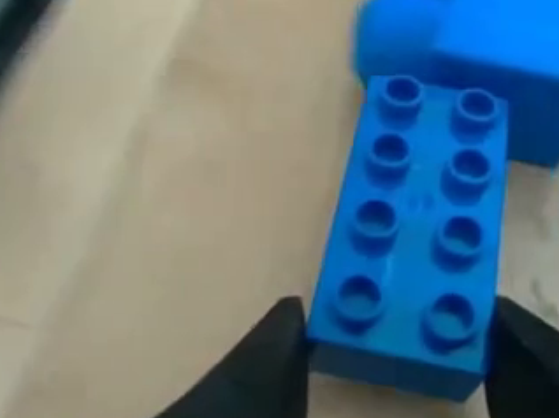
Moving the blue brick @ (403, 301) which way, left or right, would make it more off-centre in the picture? Right.
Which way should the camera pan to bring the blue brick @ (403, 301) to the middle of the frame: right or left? Right.
